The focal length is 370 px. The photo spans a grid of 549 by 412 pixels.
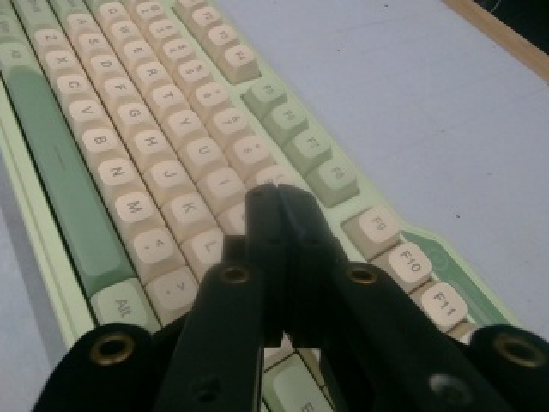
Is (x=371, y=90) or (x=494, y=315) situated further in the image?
(x=371, y=90)

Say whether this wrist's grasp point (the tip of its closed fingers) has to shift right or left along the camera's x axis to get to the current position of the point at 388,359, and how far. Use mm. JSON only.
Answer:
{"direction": "right", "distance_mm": 16}

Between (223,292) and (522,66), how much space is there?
389 mm

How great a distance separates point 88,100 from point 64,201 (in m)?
0.06

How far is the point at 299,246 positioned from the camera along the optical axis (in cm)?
8.0

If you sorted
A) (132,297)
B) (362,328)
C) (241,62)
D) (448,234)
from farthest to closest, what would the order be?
(448,234)
(241,62)
(132,297)
(362,328)

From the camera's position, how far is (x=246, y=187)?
0.521ft

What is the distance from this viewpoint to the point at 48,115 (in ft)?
0.52

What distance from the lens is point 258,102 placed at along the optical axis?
184 millimetres

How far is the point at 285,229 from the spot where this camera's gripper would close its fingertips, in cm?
2.6

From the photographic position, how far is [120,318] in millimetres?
120

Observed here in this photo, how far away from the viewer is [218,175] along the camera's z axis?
15.8 cm

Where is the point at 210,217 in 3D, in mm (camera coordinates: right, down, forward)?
(-26, 4, 148)

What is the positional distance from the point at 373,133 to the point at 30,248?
205 mm

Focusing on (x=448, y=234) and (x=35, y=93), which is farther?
(x=448, y=234)

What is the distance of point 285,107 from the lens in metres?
0.18

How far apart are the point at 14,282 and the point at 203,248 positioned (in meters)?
0.08

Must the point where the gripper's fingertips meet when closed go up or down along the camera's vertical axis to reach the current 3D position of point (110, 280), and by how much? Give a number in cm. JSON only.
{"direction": "down", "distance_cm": 2.0}

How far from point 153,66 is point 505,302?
217 millimetres

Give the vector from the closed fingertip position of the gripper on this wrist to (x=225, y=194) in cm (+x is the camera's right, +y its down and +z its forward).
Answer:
(-2.1, -1.1, 4.1)

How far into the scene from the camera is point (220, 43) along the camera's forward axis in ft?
0.66

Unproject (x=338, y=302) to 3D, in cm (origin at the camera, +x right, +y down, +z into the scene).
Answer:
(1.2, 1.8, 7.1)

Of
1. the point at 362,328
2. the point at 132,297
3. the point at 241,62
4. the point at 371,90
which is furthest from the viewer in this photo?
the point at 371,90

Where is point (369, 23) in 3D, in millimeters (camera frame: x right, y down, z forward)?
(82, -159, 330)

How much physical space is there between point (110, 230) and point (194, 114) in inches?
2.72

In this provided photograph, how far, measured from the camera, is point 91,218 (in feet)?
0.45

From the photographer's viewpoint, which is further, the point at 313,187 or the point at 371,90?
the point at 371,90
